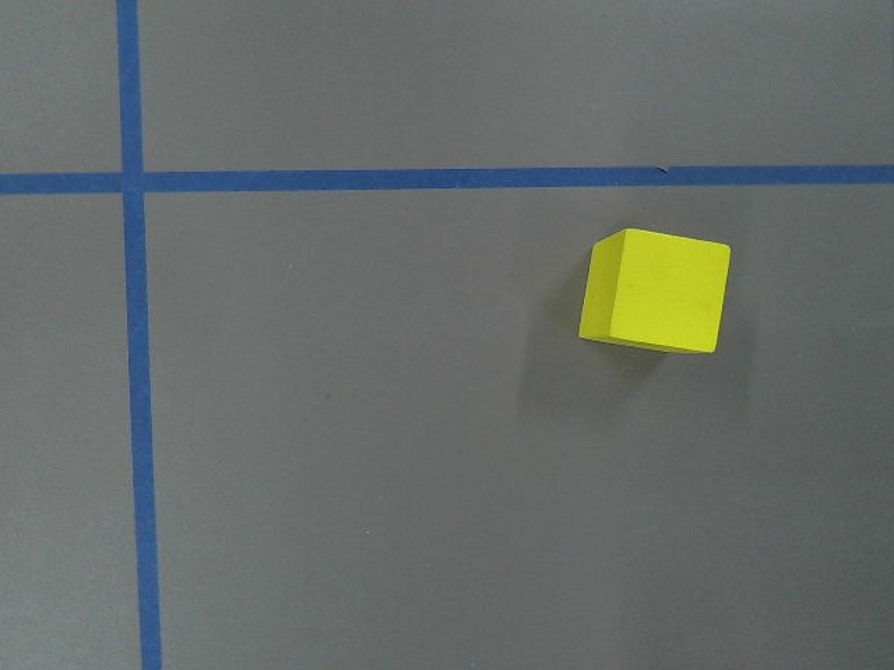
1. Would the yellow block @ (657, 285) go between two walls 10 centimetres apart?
Yep.
